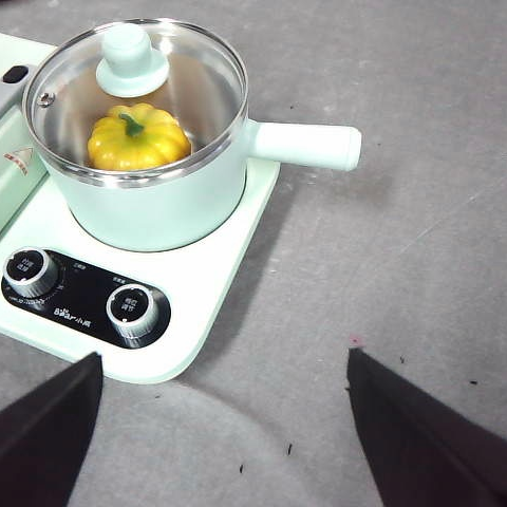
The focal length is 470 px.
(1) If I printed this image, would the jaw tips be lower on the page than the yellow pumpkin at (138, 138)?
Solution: Yes.
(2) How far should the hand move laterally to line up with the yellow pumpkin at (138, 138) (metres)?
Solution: 0.065 m to the left.
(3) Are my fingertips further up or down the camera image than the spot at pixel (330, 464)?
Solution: Up.
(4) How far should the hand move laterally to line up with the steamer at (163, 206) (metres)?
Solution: 0.041 m to the left.
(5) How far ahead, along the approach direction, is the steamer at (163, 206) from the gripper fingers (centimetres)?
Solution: 20.8 cm.
